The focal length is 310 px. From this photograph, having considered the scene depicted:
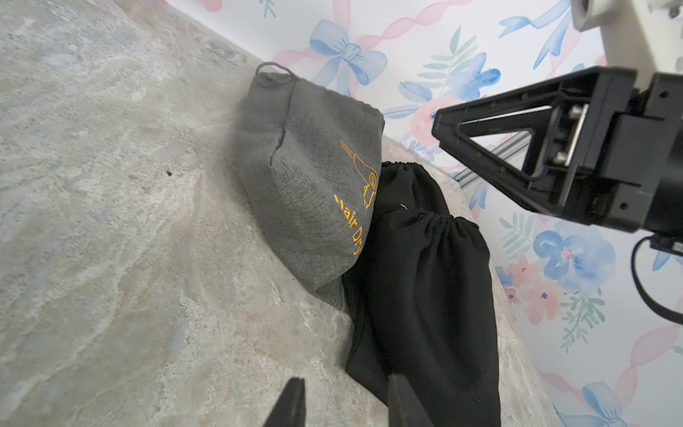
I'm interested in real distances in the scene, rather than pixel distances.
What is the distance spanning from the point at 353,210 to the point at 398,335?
12.0 cm

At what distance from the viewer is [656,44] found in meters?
0.16

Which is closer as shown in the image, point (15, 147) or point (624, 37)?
point (624, 37)

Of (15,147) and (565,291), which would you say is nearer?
(15,147)

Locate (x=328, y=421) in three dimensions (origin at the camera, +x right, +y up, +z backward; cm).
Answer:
(-1.1, -16.8, -26.8)

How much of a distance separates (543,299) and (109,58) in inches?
32.90

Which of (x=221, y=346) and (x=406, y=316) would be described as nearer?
(x=221, y=346)

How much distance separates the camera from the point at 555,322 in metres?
0.66

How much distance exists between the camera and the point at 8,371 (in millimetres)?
165

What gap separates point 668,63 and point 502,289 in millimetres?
609

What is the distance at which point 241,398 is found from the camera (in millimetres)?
232

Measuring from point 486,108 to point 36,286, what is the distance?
28.3 cm

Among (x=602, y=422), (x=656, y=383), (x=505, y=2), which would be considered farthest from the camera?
(x=602, y=422)

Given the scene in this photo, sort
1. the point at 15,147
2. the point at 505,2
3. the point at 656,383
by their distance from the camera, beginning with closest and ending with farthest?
1. the point at 15,147
2. the point at 505,2
3. the point at 656,383

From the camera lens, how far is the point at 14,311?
176 mm

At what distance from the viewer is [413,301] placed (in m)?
0.29

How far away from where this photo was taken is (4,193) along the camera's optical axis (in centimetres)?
19.7

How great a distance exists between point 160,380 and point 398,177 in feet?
1.02

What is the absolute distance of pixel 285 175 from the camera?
0.27 metres

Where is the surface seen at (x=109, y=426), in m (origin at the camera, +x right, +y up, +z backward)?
(-0.132, -0.114, -0.180)

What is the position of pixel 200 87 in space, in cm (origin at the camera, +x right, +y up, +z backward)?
(-15.8, 13.1, -35.0)

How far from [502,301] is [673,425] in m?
0.30

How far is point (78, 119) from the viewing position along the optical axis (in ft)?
0.81
